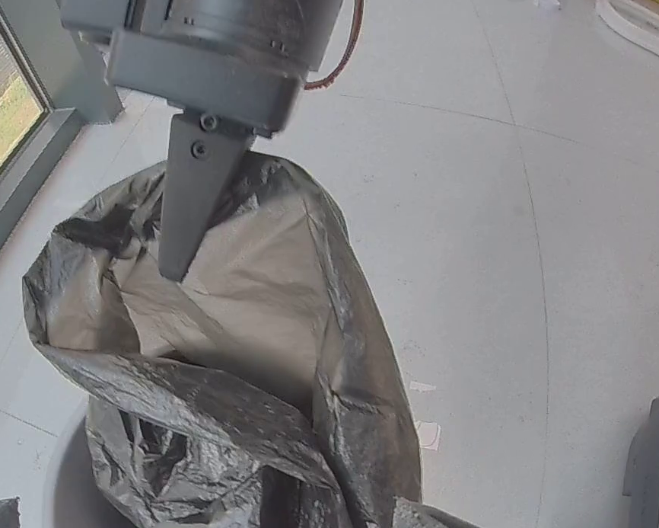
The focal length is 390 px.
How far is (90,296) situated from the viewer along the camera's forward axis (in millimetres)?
148

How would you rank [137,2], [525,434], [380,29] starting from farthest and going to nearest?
[380,29], [525,434], [137,2]

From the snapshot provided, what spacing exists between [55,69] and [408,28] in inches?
36.17

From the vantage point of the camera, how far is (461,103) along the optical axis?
2.874ft

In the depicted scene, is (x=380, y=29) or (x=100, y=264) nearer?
(x=100, y=264)

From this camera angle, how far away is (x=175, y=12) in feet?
0.40

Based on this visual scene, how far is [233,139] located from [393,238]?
52.6cm

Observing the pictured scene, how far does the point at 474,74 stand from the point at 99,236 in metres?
1.03

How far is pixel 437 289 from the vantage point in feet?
1.96

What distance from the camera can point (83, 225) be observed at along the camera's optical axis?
0.15 meters

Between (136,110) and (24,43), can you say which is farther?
(136,110)

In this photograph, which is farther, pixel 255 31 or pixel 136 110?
pixel 136 110

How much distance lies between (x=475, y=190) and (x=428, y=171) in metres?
0.09

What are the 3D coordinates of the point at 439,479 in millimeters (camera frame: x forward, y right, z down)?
(451, 146, 251)

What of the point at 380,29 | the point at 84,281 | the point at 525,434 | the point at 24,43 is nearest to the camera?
the point at 84,281

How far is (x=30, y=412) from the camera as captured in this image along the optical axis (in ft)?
1.38

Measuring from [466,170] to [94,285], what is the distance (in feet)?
2.36

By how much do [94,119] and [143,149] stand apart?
0.18m

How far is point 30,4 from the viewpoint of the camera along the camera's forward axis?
1.743 ft

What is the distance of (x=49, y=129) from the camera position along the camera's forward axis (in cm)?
70.1

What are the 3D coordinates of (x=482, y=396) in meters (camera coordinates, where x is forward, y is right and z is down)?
(0.515, 0.208, 0.165)

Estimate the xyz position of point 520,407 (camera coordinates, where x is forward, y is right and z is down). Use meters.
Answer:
(0.511, 0.262, 0.178)

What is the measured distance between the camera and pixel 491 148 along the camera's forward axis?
79.4 cm
